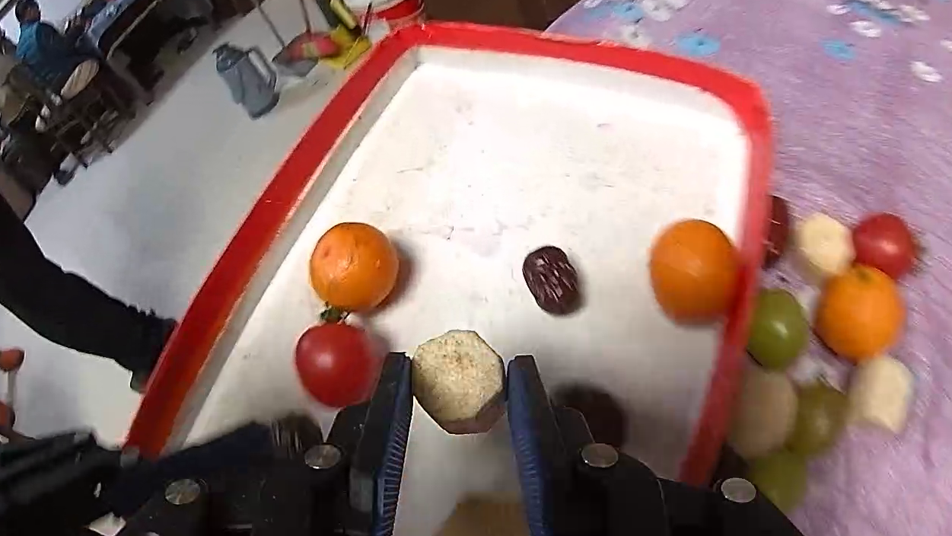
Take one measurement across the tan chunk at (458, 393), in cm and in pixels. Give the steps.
Real size: about 2.8 cm
Edges: (458, 330), (458, 434)
Size in the image = 434 - 330 = 104 px
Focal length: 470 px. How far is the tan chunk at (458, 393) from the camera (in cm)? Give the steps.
Depth = focal length * real size / size in the image = 470 * 2.8 / 104 = 12.7 cm
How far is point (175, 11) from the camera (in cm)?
302.5
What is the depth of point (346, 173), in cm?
24.1
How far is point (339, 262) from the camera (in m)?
0.17
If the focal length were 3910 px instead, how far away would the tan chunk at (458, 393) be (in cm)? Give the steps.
Depth = focal length * real size / size in the image = 3910 * 2.8 / 104 = 105.3 cm
